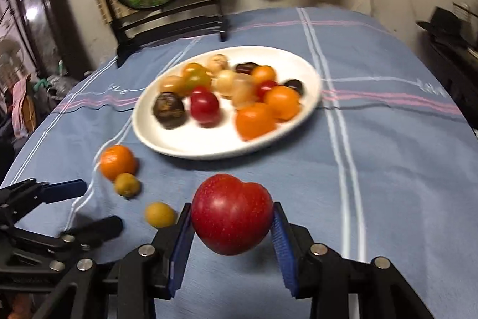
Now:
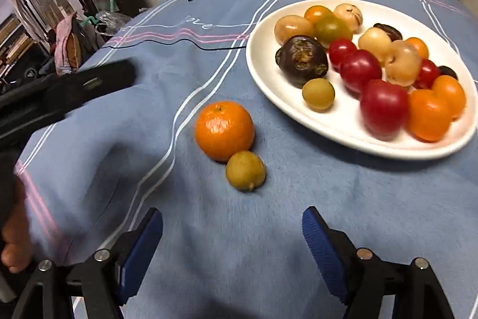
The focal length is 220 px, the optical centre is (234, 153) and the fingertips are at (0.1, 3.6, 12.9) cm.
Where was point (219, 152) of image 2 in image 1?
[110, 174]
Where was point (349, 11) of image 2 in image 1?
[216, 61]
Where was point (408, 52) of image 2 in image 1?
[240, 82]
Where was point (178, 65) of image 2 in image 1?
[99, 126]
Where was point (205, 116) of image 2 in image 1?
[104, 155]
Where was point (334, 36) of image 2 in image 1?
[195, 85]
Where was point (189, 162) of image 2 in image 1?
[99, 187]
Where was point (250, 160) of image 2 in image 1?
[125, 177]
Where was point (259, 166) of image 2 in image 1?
[132, 180]
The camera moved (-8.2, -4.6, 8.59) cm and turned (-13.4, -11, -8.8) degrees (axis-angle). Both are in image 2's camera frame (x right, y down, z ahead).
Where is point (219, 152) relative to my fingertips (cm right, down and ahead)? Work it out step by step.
In image 1: (110, 174)
Lens distortion: too large to triangulate
Depth ≈ 15.5 cm
Right of the camera = (x - centre x) × depth / focal length = (219 - 234) × 15.5 / 220 = -1.1 cm
Down from the camera = (y - centre y) × depth / focal length = (152 - 153) × 15.5 / 220 = -0.1 cm
From the fingertips = (right, down, depth) - fingertips = (-1.1, -0.1, 15.5) - (0.1, 3.6, 12.9) = (-1.2, -3.7, 2.6) cm
If I closed now, would that point be between the fingertips? no
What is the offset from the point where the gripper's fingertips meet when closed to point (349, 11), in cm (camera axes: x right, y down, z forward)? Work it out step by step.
In image 1: (216, 61)
Lens distortion: too large to triangulate
Depth ≈ 20.1 cm
Right of the camera ≈ 14.3 cm
Down from the camera ≈ -17.5 cm
From the fingertips = (right, down, depth) - fingertips = (14.3, -17.5, 20.1) - (0.1, 3.6, 12.9) = (14.2, -21.1, 7.2) cm
If I closed now, would that point be between the fingertips? no
